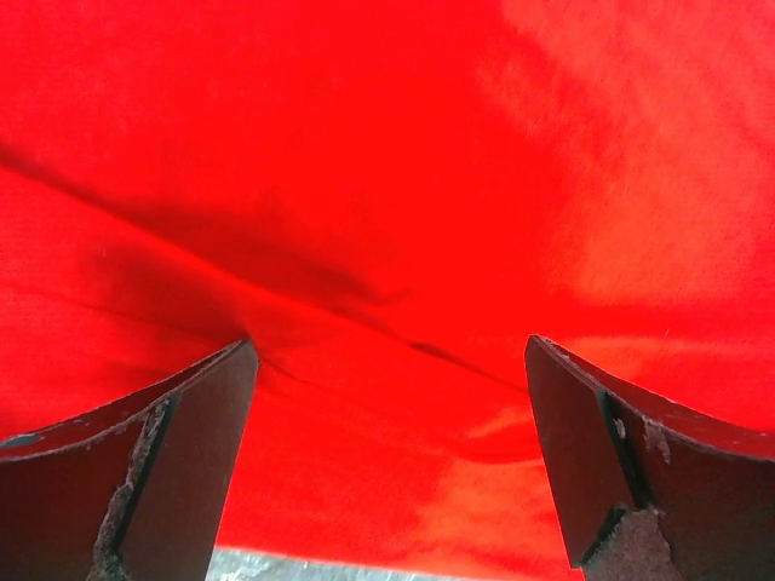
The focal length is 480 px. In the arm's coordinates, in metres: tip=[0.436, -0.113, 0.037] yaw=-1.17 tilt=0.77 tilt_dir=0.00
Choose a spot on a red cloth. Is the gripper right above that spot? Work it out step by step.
Red cloth: at (383, 188)
Where the gripper would land: (366, 333)
Offset right in the picture ~ 0.006 m
Offset up in the picture ~ 0.051 m
Picture right, in the arm's axes = (cos(yaw), sin(yaw)) = (cos(-1.17), sin(-1.17)) = (0.390, -0.921)
Picture up, in the arm's axes = (-sin(yaw), cos(yaw)) = (0.921, 0.390)
Move = offset right * picture right + offset up * picture up = 0.006 * (0.390, -0.921) + 0.051 * (0.921, 0.390) = (0.049, 0.014) m
Target = tip + move = (0.436, -0.113) + (0.049, 0.014) = (0.485, -0.099) m
Distance to move = sqrt(0.049**2 + 0.014**2) = 0.051 m
Lined up (within 0.02 m)? 0.051 >= 0.02, so no
